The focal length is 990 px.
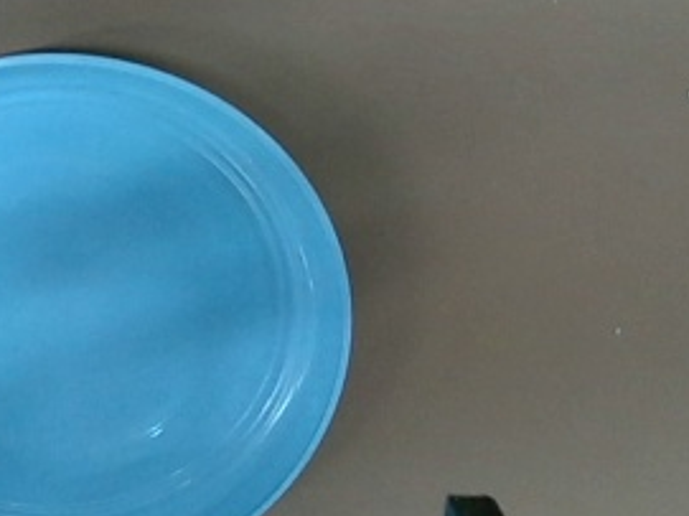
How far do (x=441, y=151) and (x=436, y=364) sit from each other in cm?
8.5

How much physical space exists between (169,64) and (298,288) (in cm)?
8.9

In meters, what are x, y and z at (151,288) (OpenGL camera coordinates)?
(-0.067, -0.010, -0.340)

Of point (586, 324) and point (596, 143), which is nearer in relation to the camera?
point (596, 143)

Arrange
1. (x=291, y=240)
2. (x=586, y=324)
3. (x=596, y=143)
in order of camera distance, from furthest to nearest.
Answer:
(x=586, y=324) > (x=596, y=143) > (x=291, y=240)

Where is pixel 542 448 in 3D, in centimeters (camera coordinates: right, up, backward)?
(7.7, -7.4, -41.5)

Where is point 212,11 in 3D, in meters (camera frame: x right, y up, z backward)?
(-0.044, 0.081, -0.316)

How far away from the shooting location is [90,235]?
327 mm

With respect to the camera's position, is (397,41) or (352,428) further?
(352,428)

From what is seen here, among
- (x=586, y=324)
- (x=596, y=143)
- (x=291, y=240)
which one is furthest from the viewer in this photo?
(x=586, y=324)

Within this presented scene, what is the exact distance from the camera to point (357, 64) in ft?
1.102

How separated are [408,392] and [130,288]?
11.7 centimetres

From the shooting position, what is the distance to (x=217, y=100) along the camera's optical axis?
301 mm

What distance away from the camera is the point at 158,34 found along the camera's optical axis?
0.315m

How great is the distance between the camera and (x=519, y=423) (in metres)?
0.409

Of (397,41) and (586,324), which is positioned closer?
(397,41)

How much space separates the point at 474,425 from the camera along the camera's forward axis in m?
0.403

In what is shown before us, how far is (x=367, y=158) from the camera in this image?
0.350m

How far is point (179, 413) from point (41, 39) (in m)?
0.142

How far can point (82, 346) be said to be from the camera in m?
0.341

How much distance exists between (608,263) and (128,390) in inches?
7.33

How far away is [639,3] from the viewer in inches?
13.93

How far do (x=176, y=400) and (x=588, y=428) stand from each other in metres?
0.168
